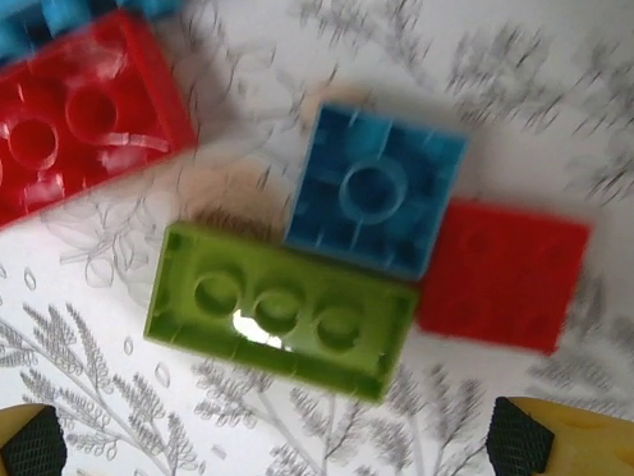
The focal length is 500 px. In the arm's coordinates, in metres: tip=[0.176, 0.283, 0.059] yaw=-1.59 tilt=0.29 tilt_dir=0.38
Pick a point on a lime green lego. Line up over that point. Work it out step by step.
Lime green lego: pixel (242, 301)
Going straight down, the gripper lands at: (290, 346)
Error right in the image ≈ -0.012 m
Error up in the image ≈ 0.013 m
Image right, in the arm's axes = (cos(yaw), sin(yaw)) = (cos(-1.59), sin(-1.59)) = (-0.019, -1.000)
Image up, in the arm's axes = (-sin(yaw), cos(yaw)) = (1.000, -0.019)
Move = error right · image right + error up · image up = -0.012 · (-0.019, -1.000) + 0.013 · (1.000, -0.019) = (0.013, 0.012) m
New position = tip + move = (0.176, 0.283) + (0.013, 0.012) = (0.189, 0.295) m
Distance to move = √(0.013² + 0.012²) = 0.018 m
Lined up already (within 0.02 m)? 0.018 < 0.02, so yes
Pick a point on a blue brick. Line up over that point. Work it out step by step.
Blue brick: pixel (377, 175)
Going straight down, the gripper lands at: (290, 346)
Error right in the image ≈ 0.020 m
Error up in the image ≈ 0.044 m
Image right, in the arm's axes = (cos(yaw), sin(yaw)) = (cos(-1.59), sin(-1.59)) = (-0.019, -1.000)
Image up, in the arm's axes = (-sin(yaw), cos(yaw)) = (1.000, -0.019)
Move = error right · image right + error up · image up = 0.020 · (-0.019, -1.000) + 0.044 · (1.000, -0.019) = (0.044, -0.021) m
New position = tip + move = (0.176, 0.283) + (0.044, -0.021) = (0.220, 0.262) m
Distance to move = √(0.044² + (-0.021)²) = 0.049 m
Lined up already (within 0.02 m)? 0.049 ≥ 0.02, so no
